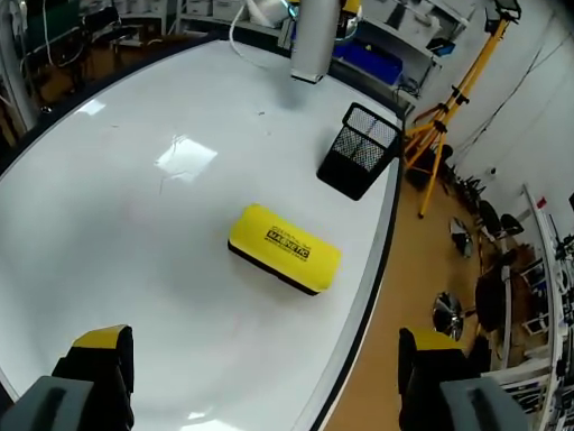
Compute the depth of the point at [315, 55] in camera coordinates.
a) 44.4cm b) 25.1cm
b

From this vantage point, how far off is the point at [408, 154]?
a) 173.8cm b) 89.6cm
a

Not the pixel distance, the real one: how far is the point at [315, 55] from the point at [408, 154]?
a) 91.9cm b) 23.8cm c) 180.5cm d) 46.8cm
c

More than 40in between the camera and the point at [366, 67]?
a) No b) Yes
b

